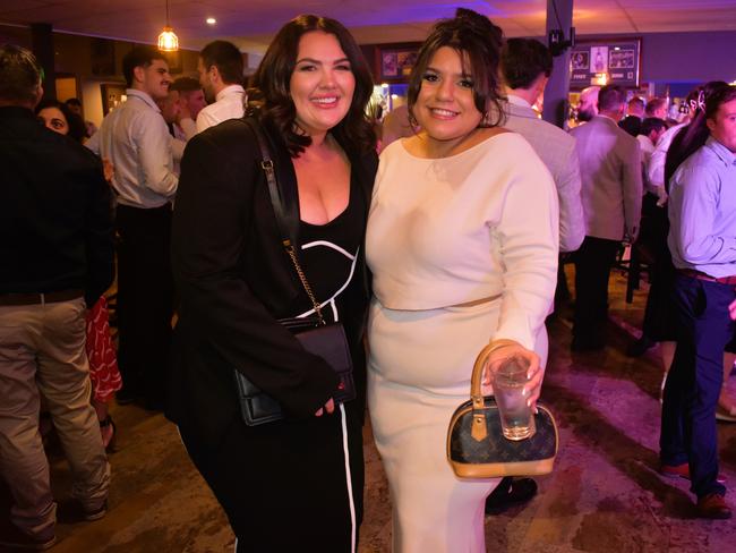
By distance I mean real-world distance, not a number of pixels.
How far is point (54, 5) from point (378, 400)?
8.61 m

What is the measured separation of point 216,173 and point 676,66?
41.6ft

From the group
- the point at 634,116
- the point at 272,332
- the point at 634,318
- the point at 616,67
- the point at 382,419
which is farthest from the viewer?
the point at 616,67

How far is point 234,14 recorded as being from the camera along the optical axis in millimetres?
9328

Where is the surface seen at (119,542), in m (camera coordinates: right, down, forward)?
(-0.94, 1.01, 2.70)

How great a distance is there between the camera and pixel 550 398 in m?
4.07

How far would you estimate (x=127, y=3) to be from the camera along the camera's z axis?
8.52m

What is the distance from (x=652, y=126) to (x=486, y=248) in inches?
256

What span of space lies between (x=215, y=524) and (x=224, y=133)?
182cm

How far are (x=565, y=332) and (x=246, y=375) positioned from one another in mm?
4221

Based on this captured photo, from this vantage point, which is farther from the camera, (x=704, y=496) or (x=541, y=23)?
(x=541, y=23)

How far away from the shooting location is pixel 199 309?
1530 millimetres

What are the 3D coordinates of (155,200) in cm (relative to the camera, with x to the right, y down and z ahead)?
(-115, -41, 385)

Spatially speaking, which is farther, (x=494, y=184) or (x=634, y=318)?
(x=634, y=318)

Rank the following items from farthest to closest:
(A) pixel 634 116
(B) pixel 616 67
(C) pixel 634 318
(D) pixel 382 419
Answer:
(B) pixel 616 67, (A) pixel 634 116, (C) pixel 634 318, (D) pixel 382 419

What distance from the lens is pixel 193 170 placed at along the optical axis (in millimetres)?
1511

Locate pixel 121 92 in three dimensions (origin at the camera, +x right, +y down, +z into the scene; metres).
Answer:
(-4.87, -3.64, 14.07)

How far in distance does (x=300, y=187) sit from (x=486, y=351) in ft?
1.93

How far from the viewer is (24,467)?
8.49 ft

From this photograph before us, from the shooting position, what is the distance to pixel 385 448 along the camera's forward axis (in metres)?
1.86

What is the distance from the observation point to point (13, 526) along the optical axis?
9.28 feet

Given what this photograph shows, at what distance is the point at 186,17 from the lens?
955 centimetres

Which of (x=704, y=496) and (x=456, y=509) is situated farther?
(x=704, y=496)
